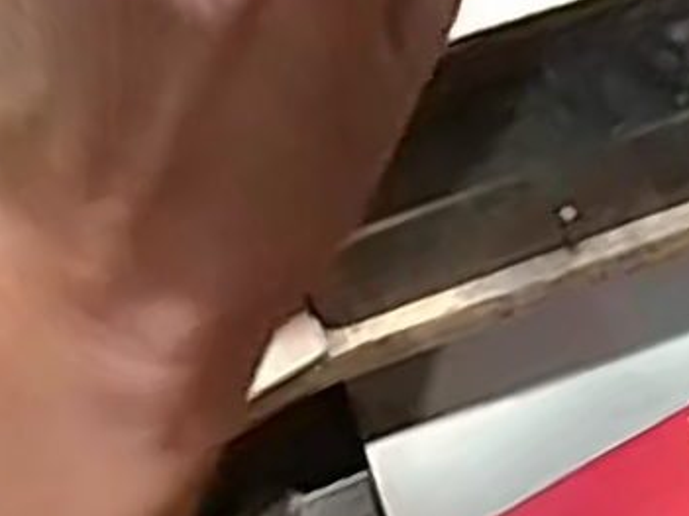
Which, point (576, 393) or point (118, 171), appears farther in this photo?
point (576, 393)

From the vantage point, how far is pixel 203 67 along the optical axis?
22.4 centimetres

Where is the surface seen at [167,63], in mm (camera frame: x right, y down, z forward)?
(-26, -29, 225)

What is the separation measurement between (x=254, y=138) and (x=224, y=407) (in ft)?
0.158

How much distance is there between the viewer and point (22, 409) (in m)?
0.240

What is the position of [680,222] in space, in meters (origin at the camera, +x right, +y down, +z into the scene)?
(0.115, -0.013, 0.477)

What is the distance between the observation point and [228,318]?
24.7 centimetres

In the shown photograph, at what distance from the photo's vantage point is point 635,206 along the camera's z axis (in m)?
0.461

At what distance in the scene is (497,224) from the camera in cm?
45.4

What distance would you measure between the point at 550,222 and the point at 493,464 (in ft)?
0.326

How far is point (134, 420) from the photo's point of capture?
0.241 metres

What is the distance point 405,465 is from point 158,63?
30.8 cm

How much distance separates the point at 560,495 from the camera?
0.494 meters

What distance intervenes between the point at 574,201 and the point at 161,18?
25.5cm

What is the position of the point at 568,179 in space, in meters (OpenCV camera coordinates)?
(0.072, -0.026, 0.451)

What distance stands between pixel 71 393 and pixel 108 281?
0.019 meters

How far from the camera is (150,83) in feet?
0.744

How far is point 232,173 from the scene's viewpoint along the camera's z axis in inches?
9.32

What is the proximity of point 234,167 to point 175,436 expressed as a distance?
0.047m
